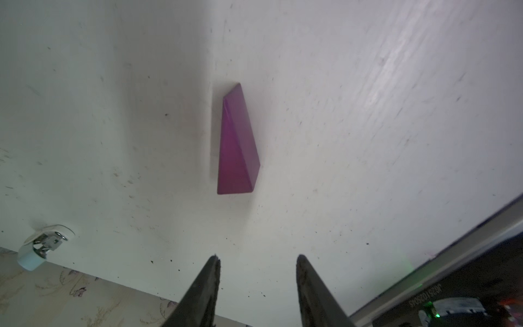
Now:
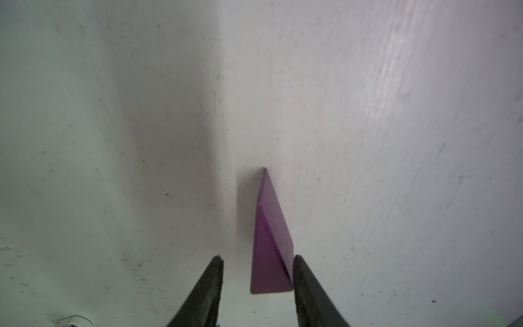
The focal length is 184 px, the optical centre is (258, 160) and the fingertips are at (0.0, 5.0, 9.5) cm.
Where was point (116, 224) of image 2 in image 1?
[113, 137]
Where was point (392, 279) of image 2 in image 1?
[341, 221]
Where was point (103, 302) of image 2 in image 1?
[88, 214]
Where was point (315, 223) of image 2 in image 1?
[289, 162]
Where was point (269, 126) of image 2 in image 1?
[268, 64]
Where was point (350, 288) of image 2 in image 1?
[308, 225]
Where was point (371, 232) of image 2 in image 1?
[332, 178]
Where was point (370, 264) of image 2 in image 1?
[327, 206]
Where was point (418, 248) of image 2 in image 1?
[365, 197]
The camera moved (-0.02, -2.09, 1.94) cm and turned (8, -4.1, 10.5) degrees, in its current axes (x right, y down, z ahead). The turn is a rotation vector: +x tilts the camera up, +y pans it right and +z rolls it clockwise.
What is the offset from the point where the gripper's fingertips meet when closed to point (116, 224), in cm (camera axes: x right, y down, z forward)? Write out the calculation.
In image 1: (113, 137)
Lens distortion: small, but non-square pixels can throw off triangulation
Estimated depth ≈ 14.2 cm
Right of the camera ≈ -10.9 cm
Down from the camera ≈ 4.6 cm
From the fingertips = (right, down, depth) − fingertips = (-10.9, 4.6, 14.2) − (0.0, 5.0, 9.5) = (-10.9, -0.4, 4.7) cm
Is that point where the fingertips would close? no
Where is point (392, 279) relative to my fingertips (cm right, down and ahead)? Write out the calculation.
In image 1: (341, 221)
Lens distortion: small
With the camera's turn undone = (341, 221) rotated by (-8, 4.1, -10.5) degrees = (376, 235)
Shift in y = 235 − 279 = -44 px
Pixels from centre = 235 − 160 = 75 px
Depth = (focal length × move down − pixels from centre × move ahead) ÷ shift = (184 × (-2.09) − 75 × 1.94) ÷ (-44) = (-384.56 − 145.5) ÷ (-44) = -530.06 ÷ (-44) = 12.0 cm
Right of the camera ≈ 8.8 cm
Down from the camera ≈ 7.2 cm
From the fingertips = (right, down, depth) − fingertips = (8.8, 7.2, 12.0) − (0.0, 5.0, 9.5) = (8.8, 2.2, 2.5) cm
Is that point where the fingertips would close? no
